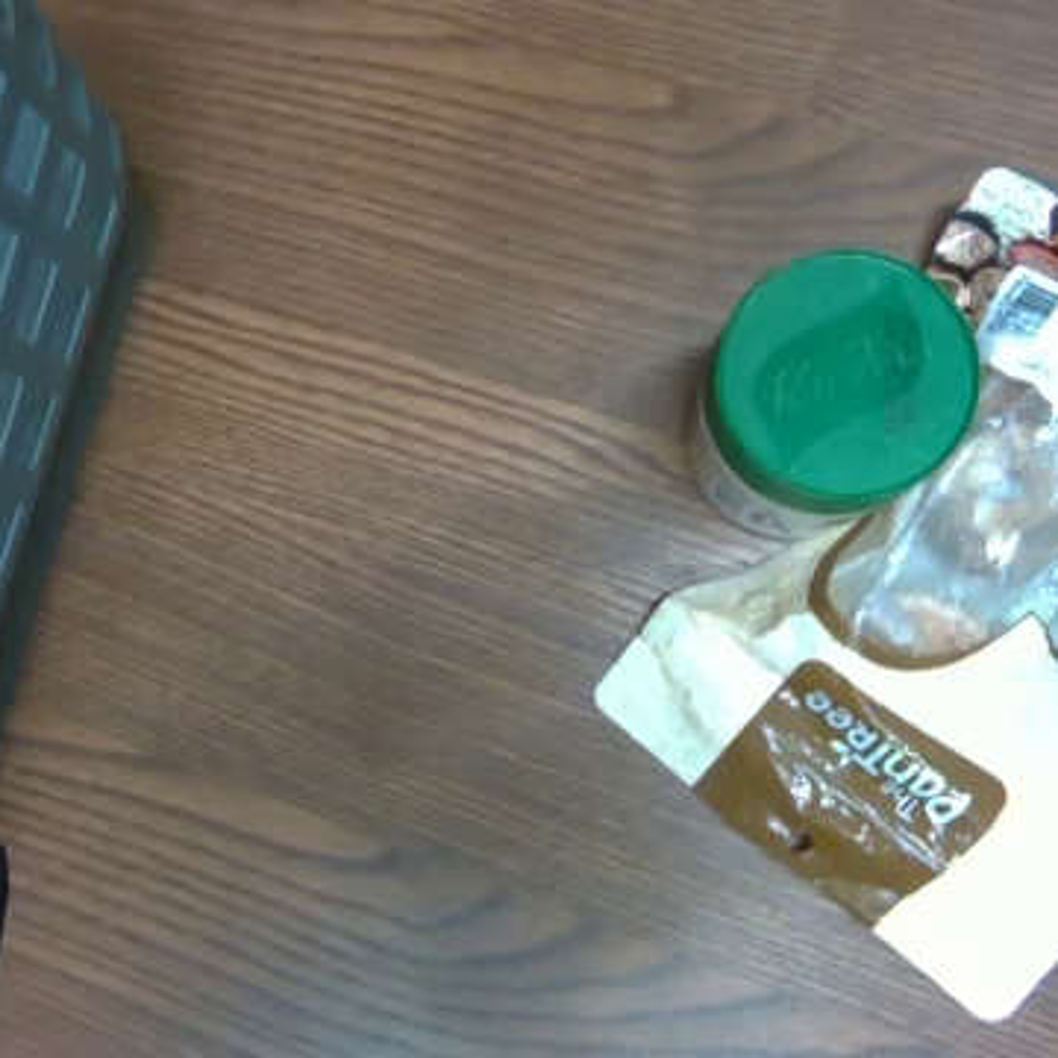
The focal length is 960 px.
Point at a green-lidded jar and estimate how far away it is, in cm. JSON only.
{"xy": [839, 398], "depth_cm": 22.9}
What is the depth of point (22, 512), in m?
0.297
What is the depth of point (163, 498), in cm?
34.4
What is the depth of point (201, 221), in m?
0.355
